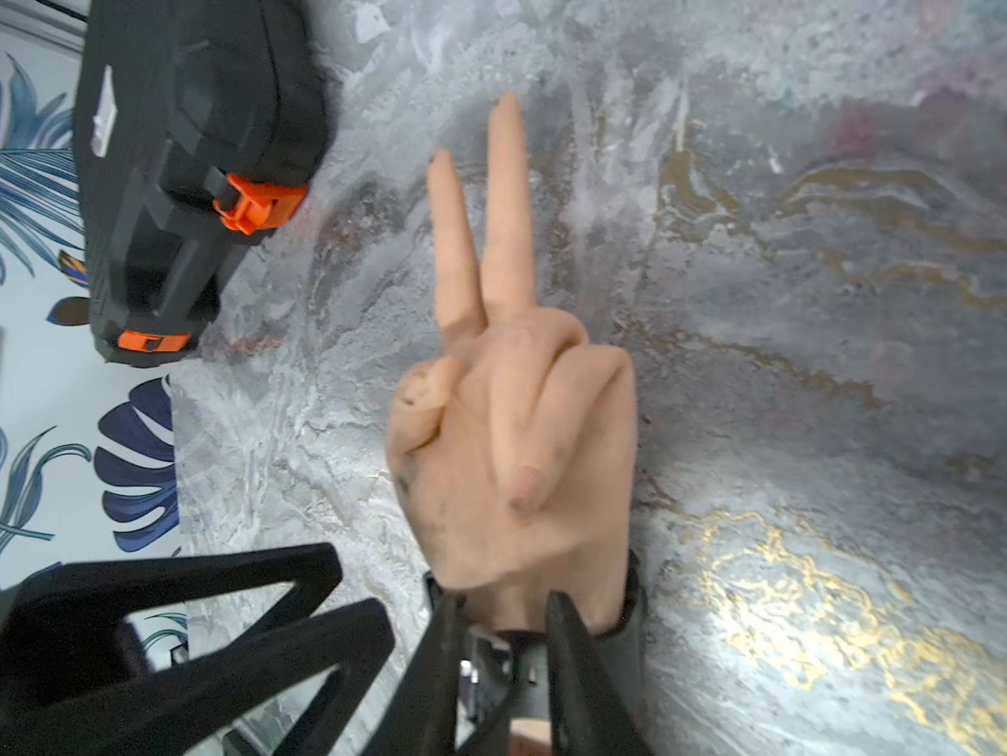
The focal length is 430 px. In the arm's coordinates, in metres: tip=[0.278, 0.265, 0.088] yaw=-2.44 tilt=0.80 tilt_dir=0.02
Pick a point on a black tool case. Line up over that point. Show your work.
Black tool case: at (201, 136)
Going straight down, the gripper lands at: (589, 565)
Gap right in the image ≈ -0.220 m
Gap up in the image ≈ 0.172 m
Image right, in the arm's axes = (cos(yaw), sin(yaw)) = (cos(-2.44), sin(-2.44)) = (-0.764, -0.645)
Image up, in the arm's axes = (-sin(yaw), cos(yaw)) = (0.645, -0.764)
Move = gap right × image right + gap up × image up = -0.220 × (-0.764, -0.645) + 0.172 × (0.645, -0.764) = (0.279, 0.010) m
Goal = tip + move = (0.278, 0.265) + (0.279, 0.010) = (0.557, 0.275) m
Length of the move = √(0.279² + 0.010²) = 0.279 m
Lined up to begin with (within 0.02 m)? 0.279 ≥ 0.02, so no
